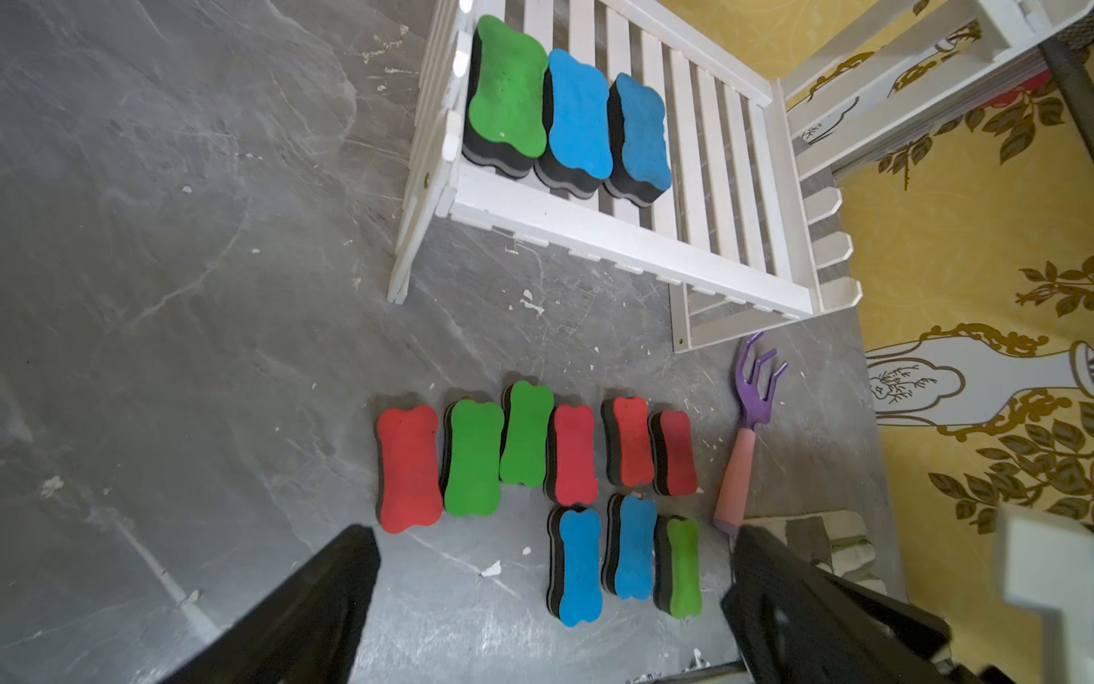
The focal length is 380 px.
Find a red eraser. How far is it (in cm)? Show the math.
Position in the image: (412, 504)
Endpoints: (381, 471), (438, 468)
Apparent size = √((438 − 381)² + (471 − 468)²) = 57 px
True size ≈ 3.4 cm
Depth = focal length × true size / apparent size = 380 × 3.4 / 57 = 22.7 cm
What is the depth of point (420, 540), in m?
0.256
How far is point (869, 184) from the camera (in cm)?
73.1
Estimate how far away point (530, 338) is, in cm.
33.2
